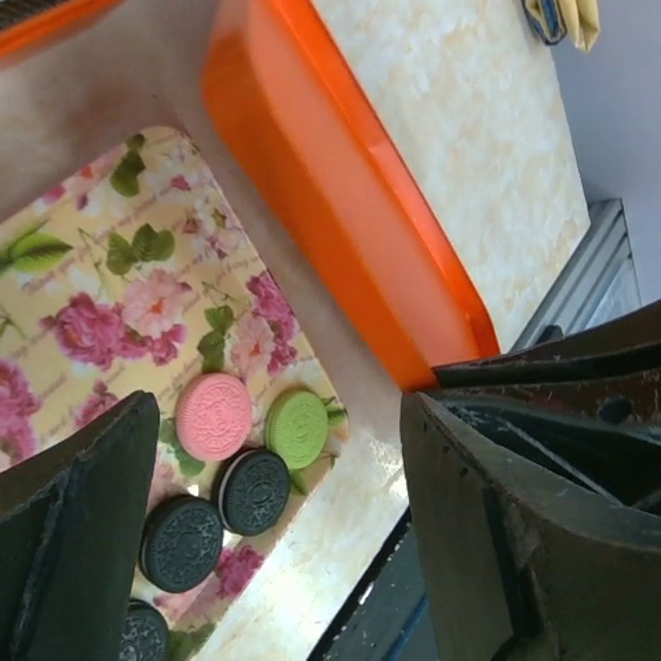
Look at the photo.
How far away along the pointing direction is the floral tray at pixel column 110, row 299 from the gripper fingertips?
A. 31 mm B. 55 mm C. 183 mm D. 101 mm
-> D
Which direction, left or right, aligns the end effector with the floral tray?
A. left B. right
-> A
